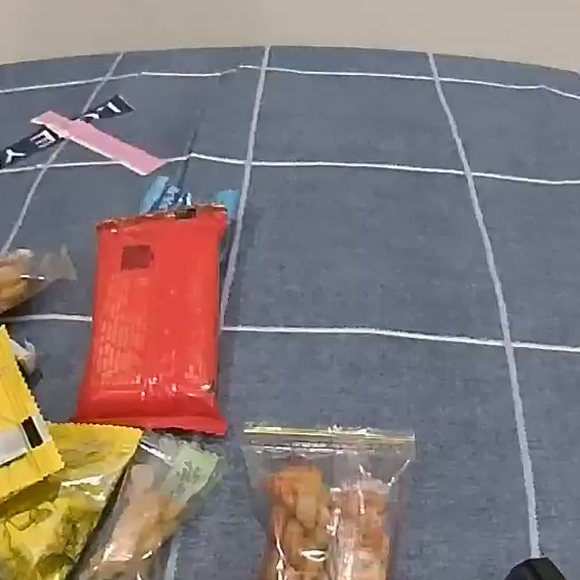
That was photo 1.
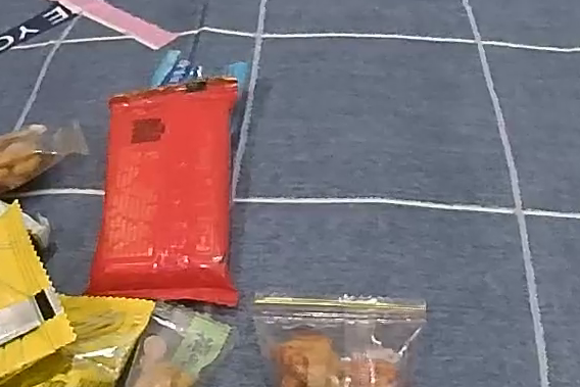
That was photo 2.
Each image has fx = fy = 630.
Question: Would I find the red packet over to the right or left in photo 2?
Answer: left

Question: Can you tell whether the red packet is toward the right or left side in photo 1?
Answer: left

